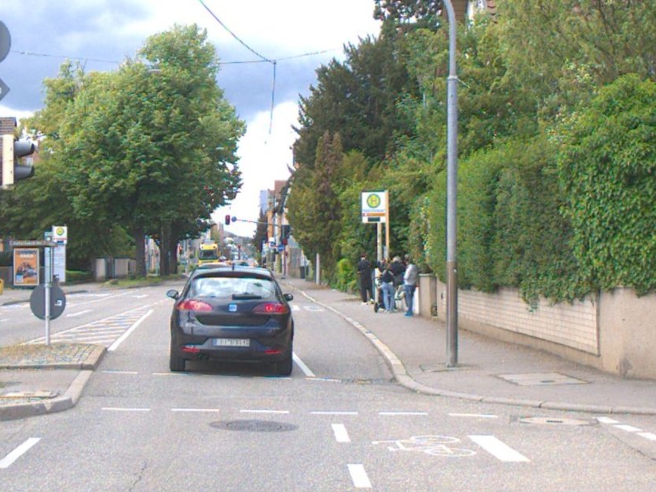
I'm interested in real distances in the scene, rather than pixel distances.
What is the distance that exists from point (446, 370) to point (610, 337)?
7.65 feet

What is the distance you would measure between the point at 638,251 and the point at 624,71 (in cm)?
431

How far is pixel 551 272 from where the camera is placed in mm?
19566

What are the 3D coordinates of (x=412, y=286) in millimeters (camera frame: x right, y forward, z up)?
(2224, 34520, -1028)

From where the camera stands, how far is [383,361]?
2086cm

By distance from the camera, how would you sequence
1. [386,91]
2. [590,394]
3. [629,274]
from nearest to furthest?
1. [590,394]
2. [629,274]
3. [386,91]

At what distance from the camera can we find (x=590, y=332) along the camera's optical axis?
17759 mm

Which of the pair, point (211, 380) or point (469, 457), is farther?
point (211, 380)

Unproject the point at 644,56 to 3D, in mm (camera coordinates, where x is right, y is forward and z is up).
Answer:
(4705, 19725, 2700)

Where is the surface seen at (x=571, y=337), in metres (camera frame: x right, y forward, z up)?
(3.49, 18.89, -1.26)

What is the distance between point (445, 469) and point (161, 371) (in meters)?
8.86

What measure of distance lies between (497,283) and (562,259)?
512cm

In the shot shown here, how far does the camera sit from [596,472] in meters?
9.81

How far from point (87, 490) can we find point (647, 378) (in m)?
9.29

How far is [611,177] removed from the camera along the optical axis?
15979mm

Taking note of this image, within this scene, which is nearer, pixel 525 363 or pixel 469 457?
pixel 469 457

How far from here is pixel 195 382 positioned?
16521mm

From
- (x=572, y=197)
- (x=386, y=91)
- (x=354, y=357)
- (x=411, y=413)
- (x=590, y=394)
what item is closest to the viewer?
(x=411, y=413)

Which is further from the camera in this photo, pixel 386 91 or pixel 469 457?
pixel 386 91

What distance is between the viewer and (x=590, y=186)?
54.0 ft

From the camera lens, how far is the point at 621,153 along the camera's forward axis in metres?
15.7

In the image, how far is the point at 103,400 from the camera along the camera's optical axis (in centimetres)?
1402

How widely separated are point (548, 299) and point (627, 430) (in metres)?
8.01
